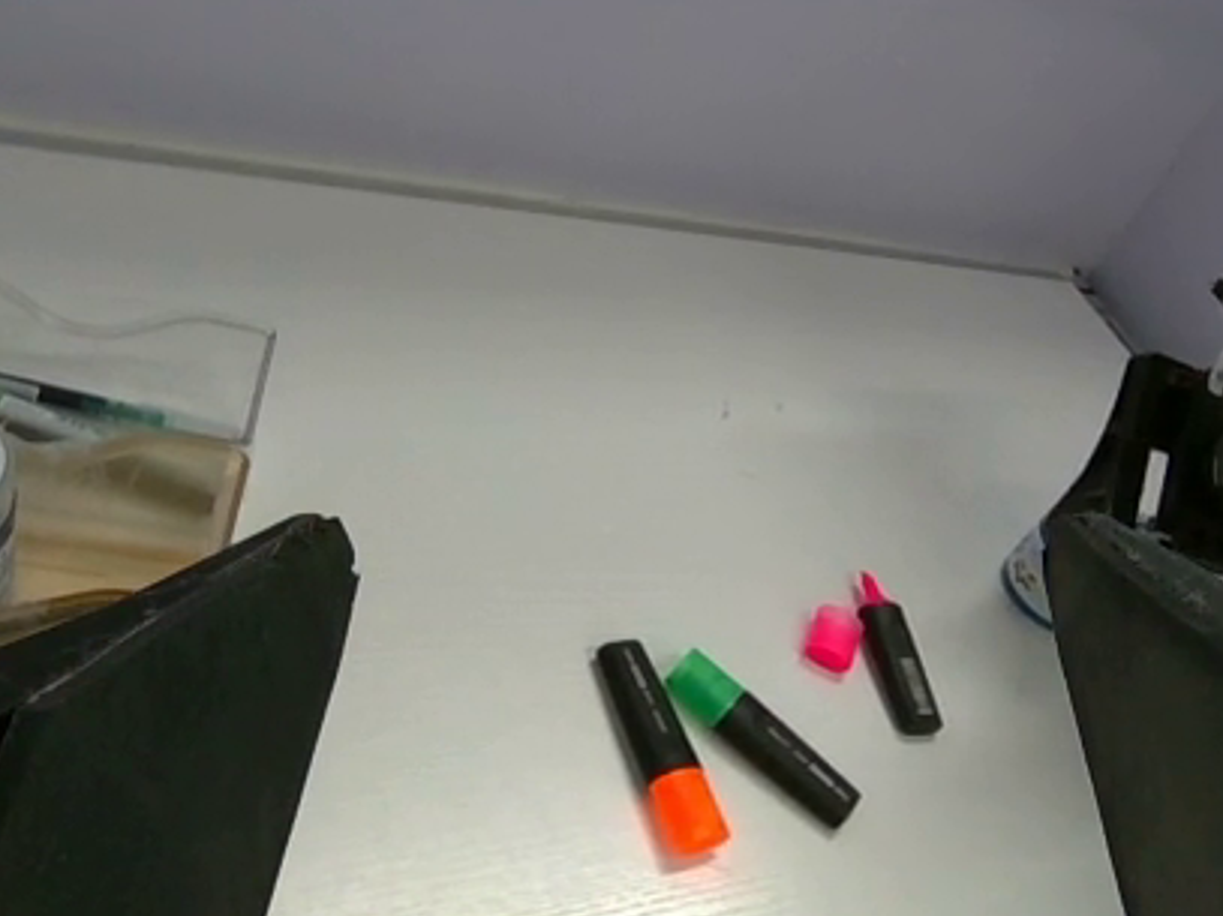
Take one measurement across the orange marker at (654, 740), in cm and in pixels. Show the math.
Physical span ≈ 10.3 cm
Endpoints: (613, 645), (702, 852)
Span in pixels = √((702 - 613)² + (852 - 645)²) = 225 px
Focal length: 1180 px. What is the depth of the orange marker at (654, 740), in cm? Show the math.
Depth = focal length · physical span / span in pixels = 1180 · 10.3 / 225 = 54.0 cm
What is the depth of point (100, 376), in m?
0.549
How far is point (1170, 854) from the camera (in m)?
0.110
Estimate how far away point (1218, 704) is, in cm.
9.8
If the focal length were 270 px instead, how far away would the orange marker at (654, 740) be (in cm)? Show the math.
Depth = focal length · physical span / span in pixels = 270 · 10.3 / 225 = 12.4 cm
